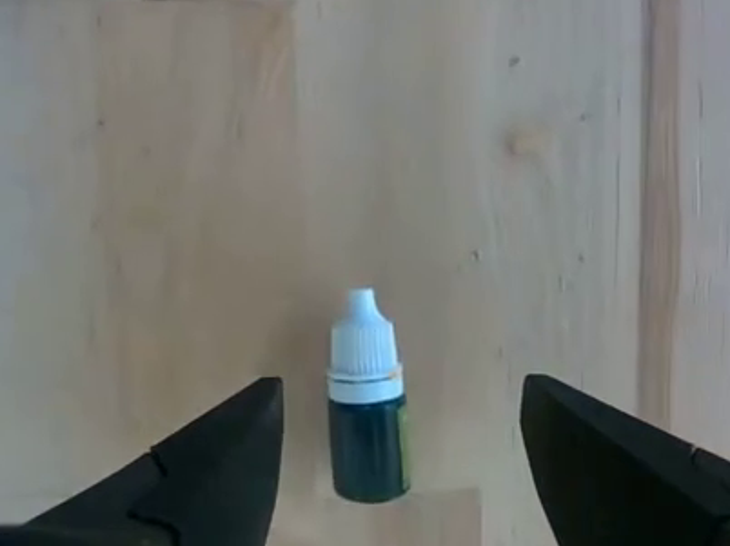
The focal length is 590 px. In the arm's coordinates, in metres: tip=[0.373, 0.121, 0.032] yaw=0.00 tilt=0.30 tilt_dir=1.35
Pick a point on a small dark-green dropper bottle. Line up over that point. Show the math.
Small dark-green dropper bottle: at (371, 399)
Going straight down, the gripper lands at: (400, 381)
Gap right in the picture ≈ -0.007 m
Gap up in the picture ≈ -0.004 m
Picture right, in the arm's axes = (cos(yaw), sin(yaw)) = (cos(0.00), sin(0.00)) = (1.000, 0.000)
Picture up, in the arm's axes = (-sin(yaw), cos(yaw)) = (0.000, 1.000)
Move = gap right × picture right + gap up × picture up = -0.007 × (1.000, 0.000) + (-0.004) × (0.000, 1.000) = (-0.007, -0.004) m
New position = tip + move = (0.373, 0.121) + (-0.007, -0.004) = (0.366, 0.117) m
Distance to move = √((-0.007)² + (-0.004)²) = 0.008 m
Lined up before moving (within 0.02 m)? 0.008 < 0.02, so yes
